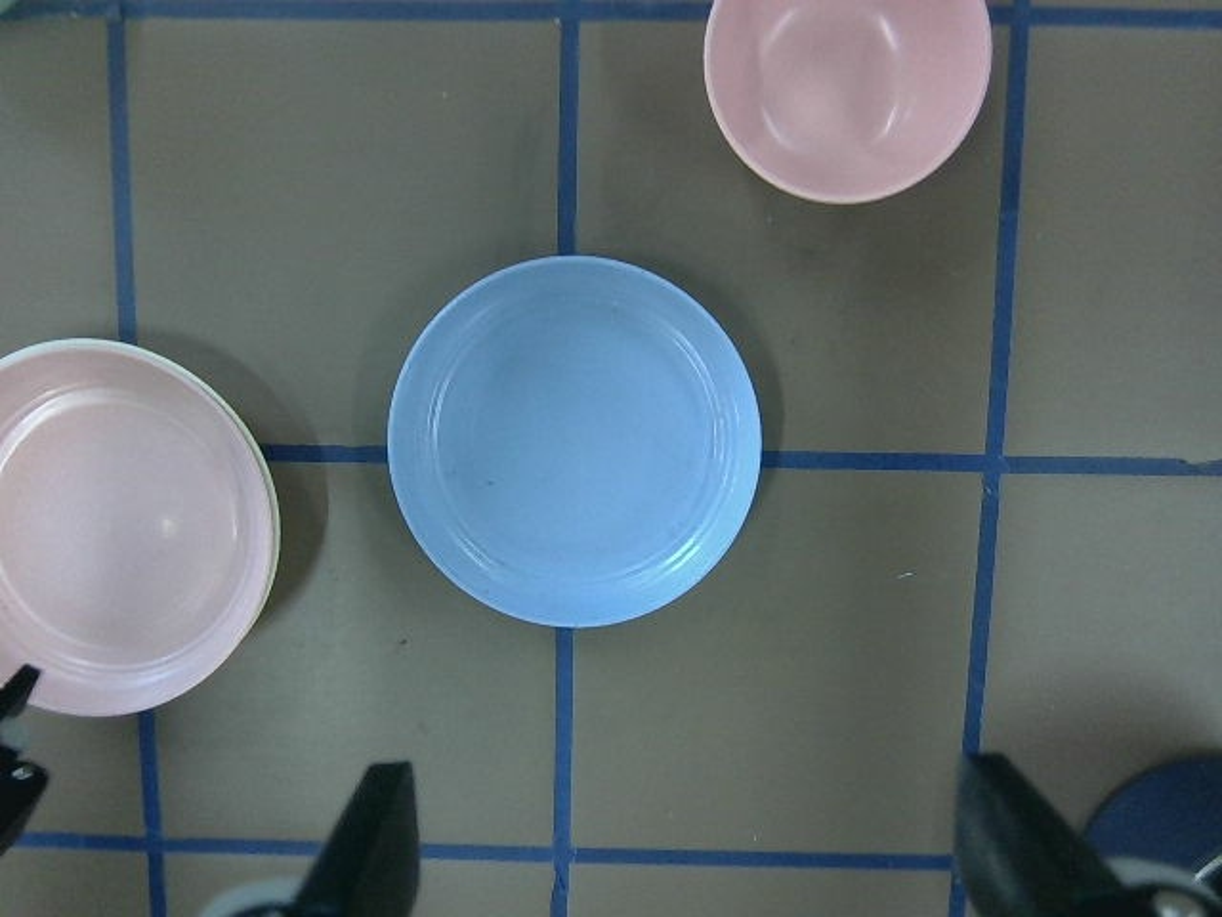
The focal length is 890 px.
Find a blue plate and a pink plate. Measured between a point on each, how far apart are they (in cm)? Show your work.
Blue plate: at (575, 434), depth ≈ 49.6 cm
Pink plate: at (138, 497), depth ≈ 50.3 cm
Gap across the image ≈ 25.1 cm
Depth gap = 50.3 - 49.6 = 0.7 cm
Total distance = sqrt(gap across the image^2 + depth gap^2) = sqrt(25.1^2 + 0.7^2) = 25.1 cm
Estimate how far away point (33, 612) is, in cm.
50.9
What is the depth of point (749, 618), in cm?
51.4
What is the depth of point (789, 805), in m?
0.528
